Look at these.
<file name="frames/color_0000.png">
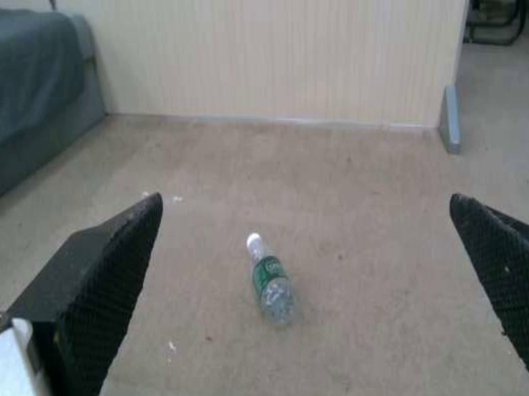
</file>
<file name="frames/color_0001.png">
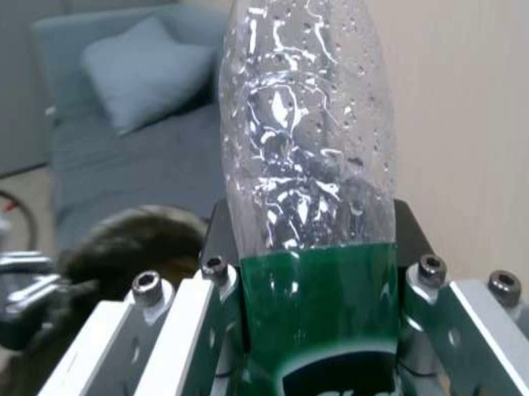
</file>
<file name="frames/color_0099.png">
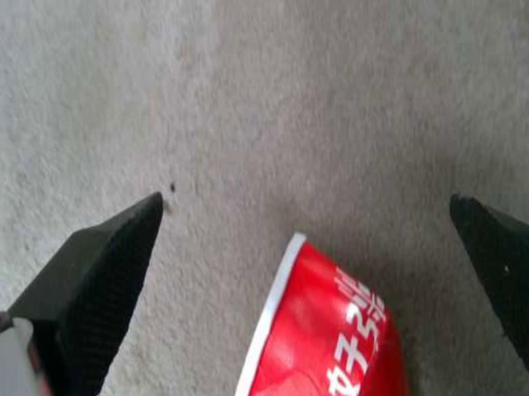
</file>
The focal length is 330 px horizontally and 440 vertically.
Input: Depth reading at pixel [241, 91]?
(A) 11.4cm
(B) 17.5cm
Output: B
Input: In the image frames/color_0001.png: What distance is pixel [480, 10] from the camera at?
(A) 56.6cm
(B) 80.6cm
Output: A
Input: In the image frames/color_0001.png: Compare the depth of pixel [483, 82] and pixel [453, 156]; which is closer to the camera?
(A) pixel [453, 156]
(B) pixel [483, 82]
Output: B
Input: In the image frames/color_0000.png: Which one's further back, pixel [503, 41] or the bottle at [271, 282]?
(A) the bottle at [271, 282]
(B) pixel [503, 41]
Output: B
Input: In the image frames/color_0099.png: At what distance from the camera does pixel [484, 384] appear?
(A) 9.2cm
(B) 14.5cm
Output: B
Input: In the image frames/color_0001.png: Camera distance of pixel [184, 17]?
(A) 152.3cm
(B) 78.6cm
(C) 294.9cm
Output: A
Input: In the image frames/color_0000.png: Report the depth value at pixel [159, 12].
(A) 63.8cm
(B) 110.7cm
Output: B
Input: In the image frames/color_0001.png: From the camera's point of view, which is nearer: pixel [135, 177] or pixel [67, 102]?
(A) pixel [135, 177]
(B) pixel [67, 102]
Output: A
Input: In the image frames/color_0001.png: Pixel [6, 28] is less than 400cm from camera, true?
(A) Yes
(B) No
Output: A
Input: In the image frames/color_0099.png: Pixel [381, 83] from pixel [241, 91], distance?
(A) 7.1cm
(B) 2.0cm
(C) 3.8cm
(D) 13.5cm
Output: A
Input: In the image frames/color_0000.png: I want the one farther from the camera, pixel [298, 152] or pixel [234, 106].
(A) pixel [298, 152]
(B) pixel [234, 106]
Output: B
